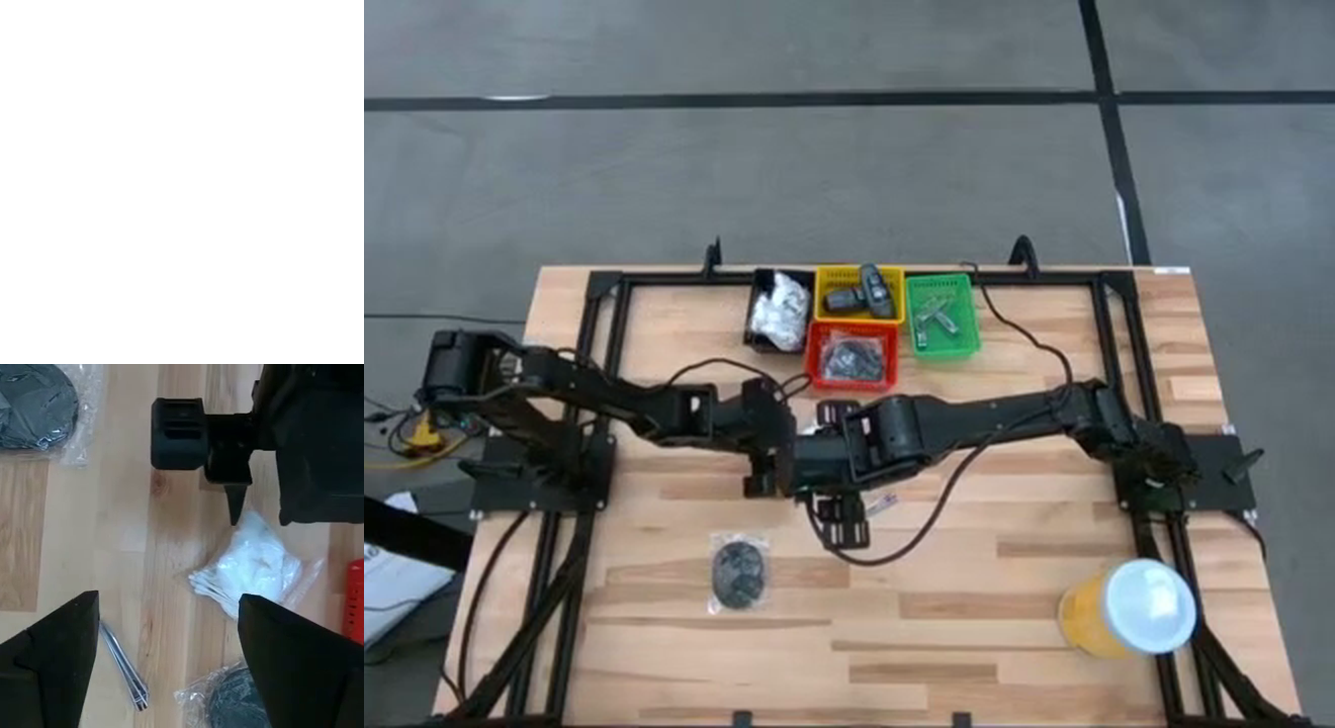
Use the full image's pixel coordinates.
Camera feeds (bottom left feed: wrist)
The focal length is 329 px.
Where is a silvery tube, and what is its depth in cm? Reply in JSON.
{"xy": [122, 661], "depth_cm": 27.5}
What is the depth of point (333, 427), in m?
0.143
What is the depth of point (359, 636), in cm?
28.2
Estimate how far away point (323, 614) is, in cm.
30.7
